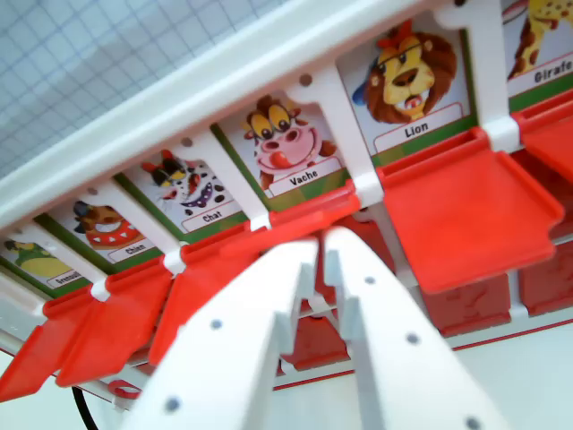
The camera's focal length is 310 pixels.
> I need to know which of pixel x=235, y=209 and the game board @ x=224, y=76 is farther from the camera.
Pixel x=235, y=209
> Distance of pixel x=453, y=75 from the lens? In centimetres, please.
~6.9 centimetres
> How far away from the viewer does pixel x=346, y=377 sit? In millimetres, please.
~151 millimetres
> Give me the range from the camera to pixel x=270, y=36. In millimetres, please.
~59 millimetres
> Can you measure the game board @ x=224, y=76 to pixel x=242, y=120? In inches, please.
~0.6 inches
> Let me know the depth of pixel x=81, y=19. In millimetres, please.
~59 millimetres
